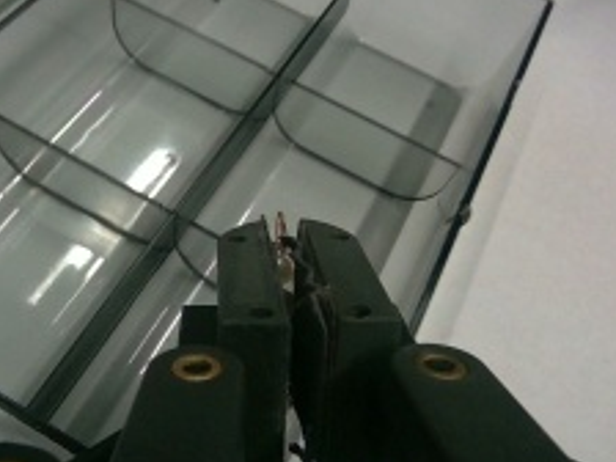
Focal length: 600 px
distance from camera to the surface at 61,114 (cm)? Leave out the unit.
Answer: 18.4
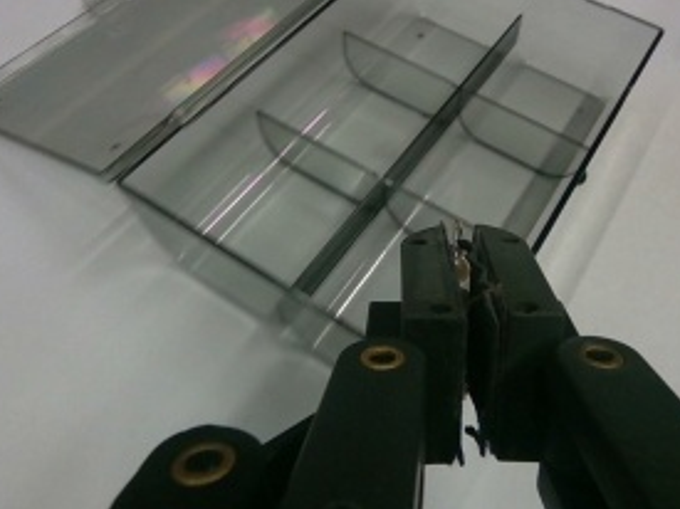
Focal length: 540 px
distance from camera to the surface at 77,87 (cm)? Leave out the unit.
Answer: 26.0
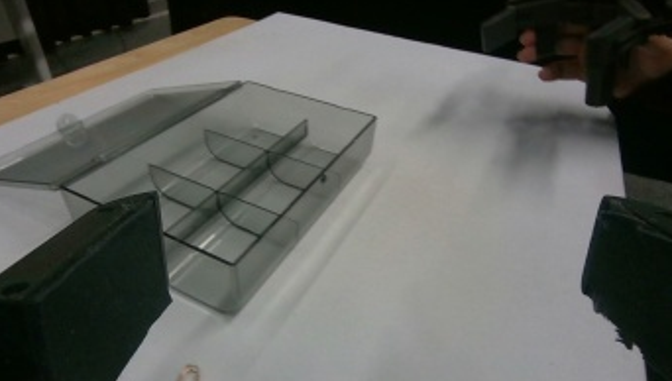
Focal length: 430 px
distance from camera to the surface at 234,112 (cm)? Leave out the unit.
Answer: 36.8
